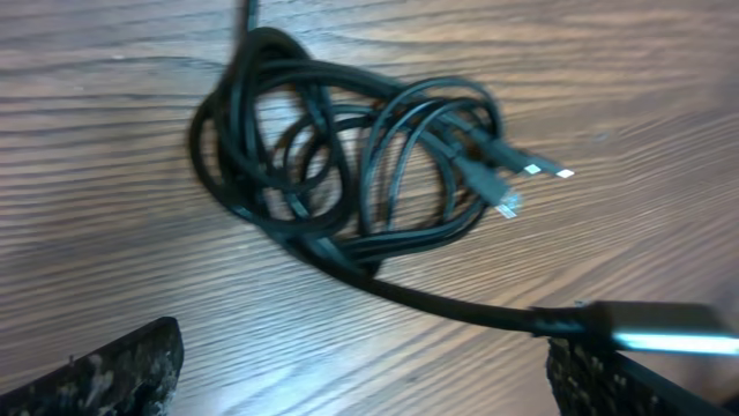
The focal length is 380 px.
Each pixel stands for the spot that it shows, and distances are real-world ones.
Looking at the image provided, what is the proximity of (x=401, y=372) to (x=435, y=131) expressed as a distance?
5.63 inches

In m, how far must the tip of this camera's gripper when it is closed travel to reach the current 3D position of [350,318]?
0.12

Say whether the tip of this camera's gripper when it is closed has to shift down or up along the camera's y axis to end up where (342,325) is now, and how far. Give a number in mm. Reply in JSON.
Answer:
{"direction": "down", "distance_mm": 30}

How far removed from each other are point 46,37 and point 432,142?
164mm

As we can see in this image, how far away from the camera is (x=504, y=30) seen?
20.9 centimetres

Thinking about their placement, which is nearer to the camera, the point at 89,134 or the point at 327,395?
the point at 89,134

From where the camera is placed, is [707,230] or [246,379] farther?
[707,230]

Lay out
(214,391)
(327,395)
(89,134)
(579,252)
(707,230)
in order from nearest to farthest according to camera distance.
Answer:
(89,134), (214,391), (327,395), (579,252), (707,230)

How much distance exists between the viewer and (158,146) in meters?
0.16

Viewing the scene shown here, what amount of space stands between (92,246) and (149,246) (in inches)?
0.83

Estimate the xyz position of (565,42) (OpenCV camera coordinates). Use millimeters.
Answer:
(118, -101, 226)

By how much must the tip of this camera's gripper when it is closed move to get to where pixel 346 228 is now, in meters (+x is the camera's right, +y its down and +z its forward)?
(-0.011, -0.024, 0.100)

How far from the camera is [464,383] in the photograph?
0.24 m

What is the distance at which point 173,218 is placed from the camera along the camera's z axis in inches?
6.55

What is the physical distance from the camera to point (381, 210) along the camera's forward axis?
20.2 cm

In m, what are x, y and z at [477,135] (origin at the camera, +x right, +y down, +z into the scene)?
(0.054, -0.037, 0.189)

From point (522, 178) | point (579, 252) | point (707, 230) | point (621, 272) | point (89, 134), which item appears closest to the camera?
point (89, 134)

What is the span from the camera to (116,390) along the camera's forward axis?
7.1 centimetres

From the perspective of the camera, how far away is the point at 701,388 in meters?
0.35

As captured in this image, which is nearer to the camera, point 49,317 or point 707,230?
point 49,317

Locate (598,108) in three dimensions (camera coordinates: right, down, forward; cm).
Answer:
(15.0, -6.6, 24.5)

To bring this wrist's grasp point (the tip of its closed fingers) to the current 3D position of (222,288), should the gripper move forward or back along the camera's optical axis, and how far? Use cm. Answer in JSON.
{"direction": "forward", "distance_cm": 8.4}

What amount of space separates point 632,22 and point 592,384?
10.25 inches

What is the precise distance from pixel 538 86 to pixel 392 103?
0.351 ft

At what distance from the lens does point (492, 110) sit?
0.19 meters

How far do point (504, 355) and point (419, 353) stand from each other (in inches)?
2.65

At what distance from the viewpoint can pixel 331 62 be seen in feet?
0.58
